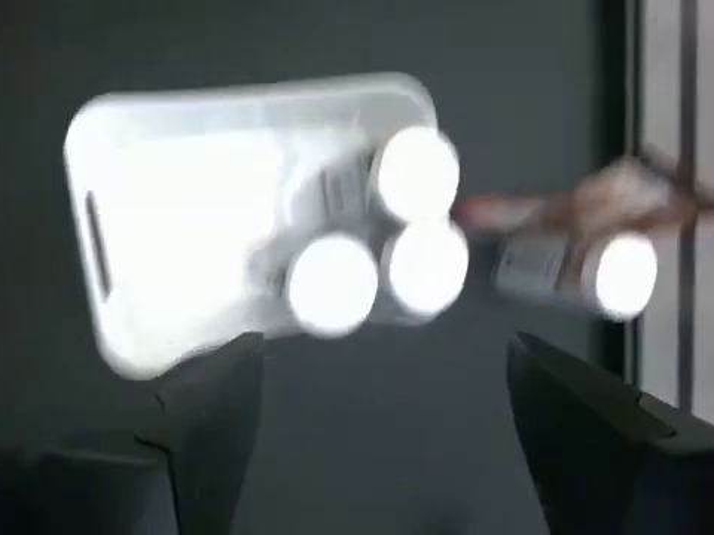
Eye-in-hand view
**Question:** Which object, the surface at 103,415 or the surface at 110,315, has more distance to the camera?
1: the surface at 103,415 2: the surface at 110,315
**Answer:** 1

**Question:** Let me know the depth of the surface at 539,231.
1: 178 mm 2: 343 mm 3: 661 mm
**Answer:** 2

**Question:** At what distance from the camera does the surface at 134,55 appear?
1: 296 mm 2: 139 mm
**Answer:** 1

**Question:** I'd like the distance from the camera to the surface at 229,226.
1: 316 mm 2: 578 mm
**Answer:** 1

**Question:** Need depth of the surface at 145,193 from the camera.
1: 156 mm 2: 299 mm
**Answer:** 2

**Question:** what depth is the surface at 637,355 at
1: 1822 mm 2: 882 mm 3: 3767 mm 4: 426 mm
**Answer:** 4

